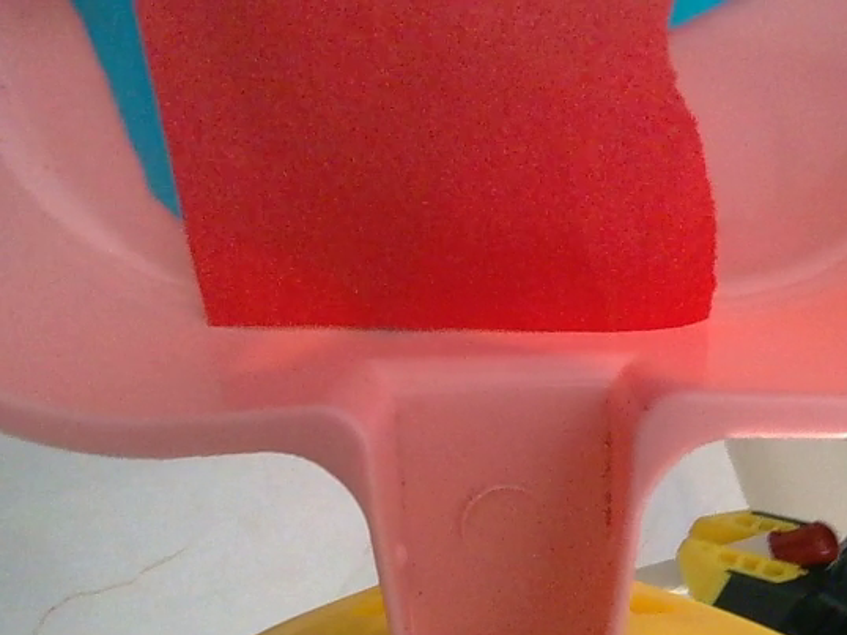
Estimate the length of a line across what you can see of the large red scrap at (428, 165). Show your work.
True span ≈ 6.9 cm
Endpoints: (144, 165), (704, 165)
Span in the image = 704 − 144 = 560 px
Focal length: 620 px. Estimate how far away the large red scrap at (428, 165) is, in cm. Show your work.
Depth = focal length × true span / span in the image = 620 × 6.9 / 560 = 7.6 cm
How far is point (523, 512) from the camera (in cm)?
6.6
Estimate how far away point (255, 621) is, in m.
0.378
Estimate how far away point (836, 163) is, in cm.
7.9
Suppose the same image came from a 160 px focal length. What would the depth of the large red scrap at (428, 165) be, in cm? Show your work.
Depth = focal length × true span / span in the image = 160 × 6.9 / 560 = 2.0 cm
